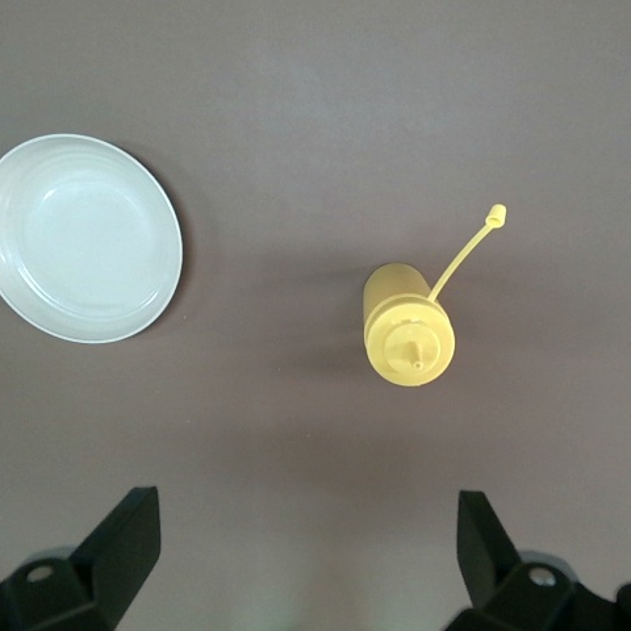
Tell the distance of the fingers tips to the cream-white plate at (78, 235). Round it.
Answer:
17 in
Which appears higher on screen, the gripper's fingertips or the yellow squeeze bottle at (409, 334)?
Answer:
The yellow squeeze bottle at (409, 334)
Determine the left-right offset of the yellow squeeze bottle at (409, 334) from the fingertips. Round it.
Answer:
Right 2 in
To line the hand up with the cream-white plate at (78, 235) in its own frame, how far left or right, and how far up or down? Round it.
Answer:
Left 10 in, up 4 in
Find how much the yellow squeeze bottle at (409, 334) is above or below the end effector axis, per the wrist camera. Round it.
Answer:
Up 1 in
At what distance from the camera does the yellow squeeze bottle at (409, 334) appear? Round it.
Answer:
14 in
